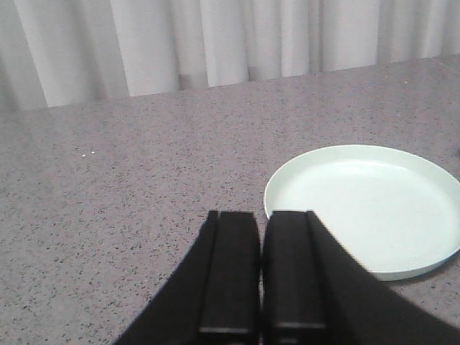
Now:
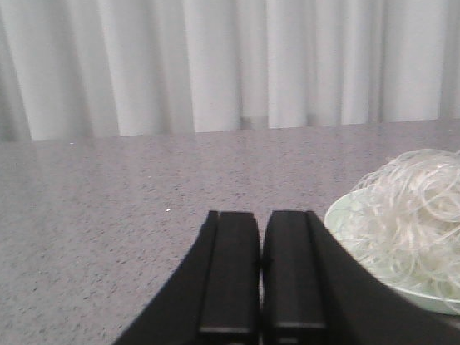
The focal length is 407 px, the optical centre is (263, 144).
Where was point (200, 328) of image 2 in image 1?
on the gripper
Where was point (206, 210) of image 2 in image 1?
[147, 190]
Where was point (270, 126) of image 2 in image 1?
[210, 83]
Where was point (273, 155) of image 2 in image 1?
[214, 118]
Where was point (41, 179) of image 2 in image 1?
out of view
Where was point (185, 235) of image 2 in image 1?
[126, 221]
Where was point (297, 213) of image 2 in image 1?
on the gripper
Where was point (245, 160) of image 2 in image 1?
[186, 126]
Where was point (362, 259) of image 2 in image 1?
hidden
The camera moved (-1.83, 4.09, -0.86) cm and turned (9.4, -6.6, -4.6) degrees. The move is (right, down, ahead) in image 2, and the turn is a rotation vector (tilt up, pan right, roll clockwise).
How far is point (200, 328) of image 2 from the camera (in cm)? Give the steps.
Same point in image 1: it moves with the camera, so can't triangulate
Estimated depth ≈ 7.0 cm
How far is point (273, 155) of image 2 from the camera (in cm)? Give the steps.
Same point in image 1: (214, 118)
Lens distortion: small
Without the rotation = (214, 118) rotated by (-9.4, 6.6, 4.6) degrees = (261, 183)
Disparity in y = 183 - 155 = 28 px
Pixels from centre = 183 - 144 = 39 px
Depth = (focal length × move down - pixels from centre × move ahead) / disparity = (407 × 4.09 - 39 × (-0.86)) / 28 = (1664.63 - (-33.54)) / 28 = 1698.17 / 28 = 60.6 cm
